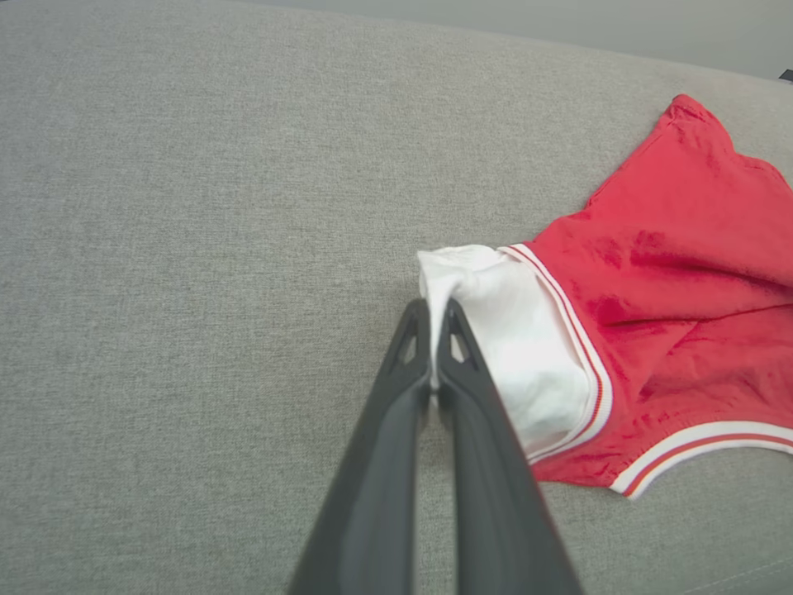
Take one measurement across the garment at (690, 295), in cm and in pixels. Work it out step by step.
Real size ~ 21.1 cm
Opposite edges: (616, 172), (785, 451)
Size in the image = sqrt((785 - 616)**2 + (451 - 172)**2) = 326 px
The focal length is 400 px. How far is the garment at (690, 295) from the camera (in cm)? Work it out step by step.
Distance from the camera = focal length * real size / size in the image = 400 * 21.1 / 326 = 25.9 cm
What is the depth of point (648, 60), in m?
0.452
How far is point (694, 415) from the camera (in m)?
0.230
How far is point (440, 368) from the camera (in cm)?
8.1
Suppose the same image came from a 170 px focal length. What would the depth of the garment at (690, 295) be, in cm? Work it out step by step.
Distance from the camera = focal length * real size / size in the image = 170 * 21.1 / 326 = 11.0 cm
